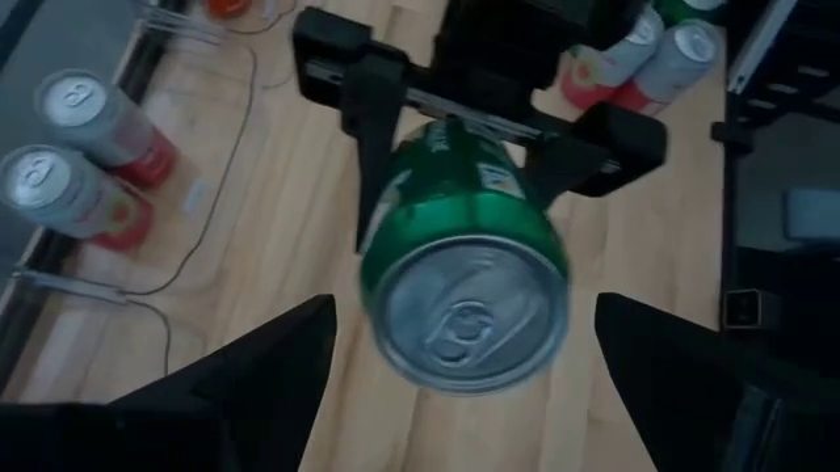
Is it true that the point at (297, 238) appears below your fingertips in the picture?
no

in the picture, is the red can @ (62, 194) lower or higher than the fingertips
higher

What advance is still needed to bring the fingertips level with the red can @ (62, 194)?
22.8 centimeters

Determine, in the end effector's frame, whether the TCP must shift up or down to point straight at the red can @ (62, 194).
down

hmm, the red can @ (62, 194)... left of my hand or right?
left

